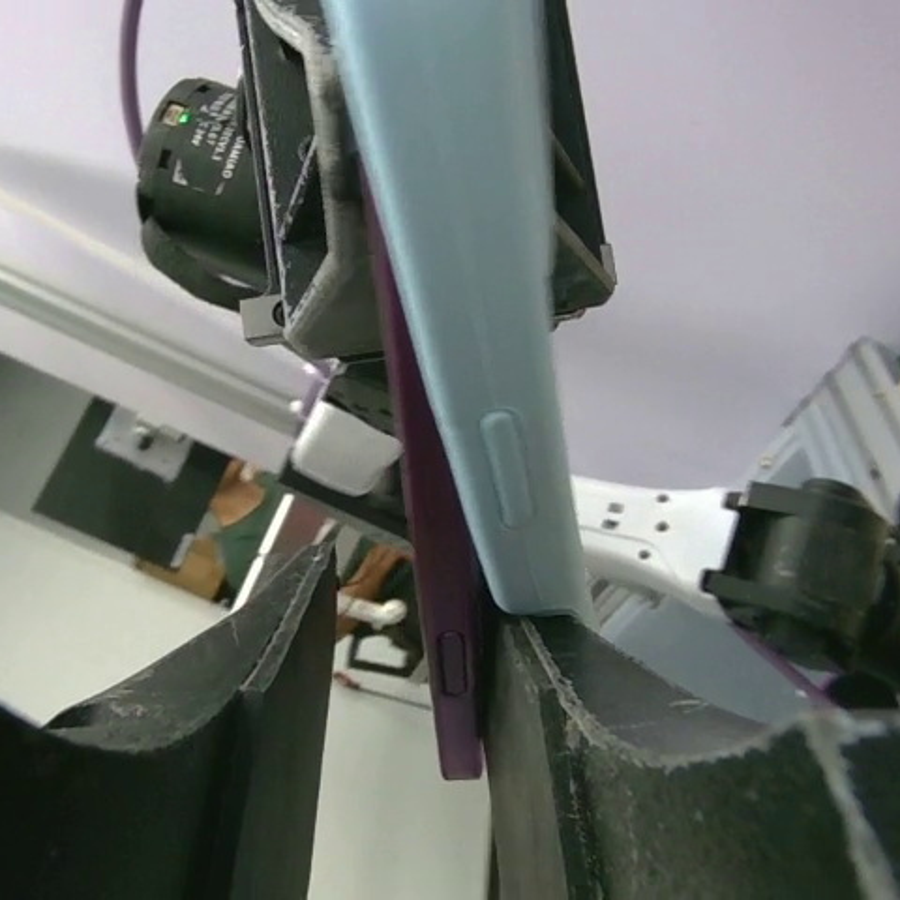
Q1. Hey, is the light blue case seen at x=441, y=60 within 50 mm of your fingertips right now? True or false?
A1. false

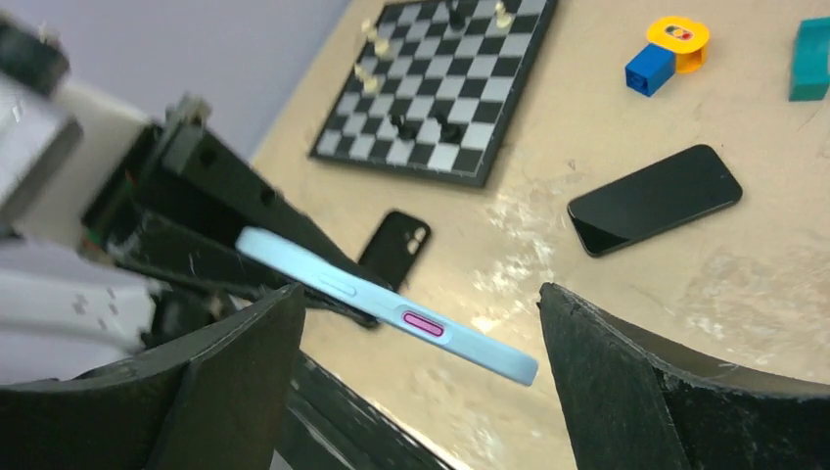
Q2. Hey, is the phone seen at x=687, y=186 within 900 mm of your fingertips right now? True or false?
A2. true

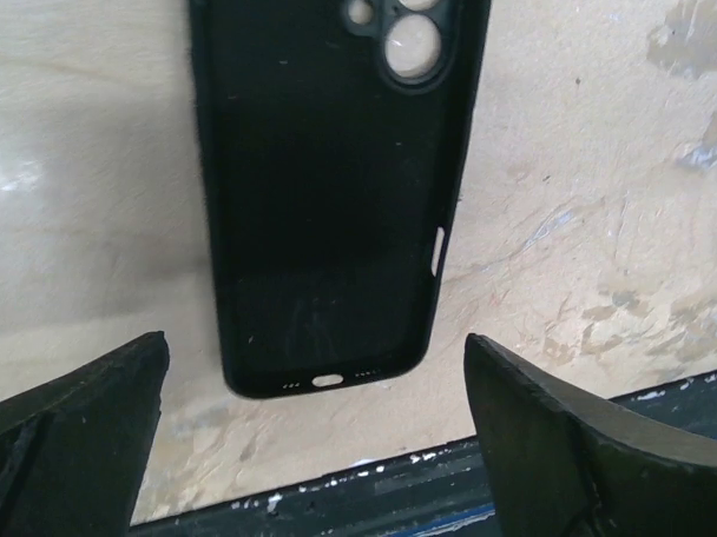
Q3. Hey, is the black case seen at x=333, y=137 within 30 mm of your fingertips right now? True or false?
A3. false

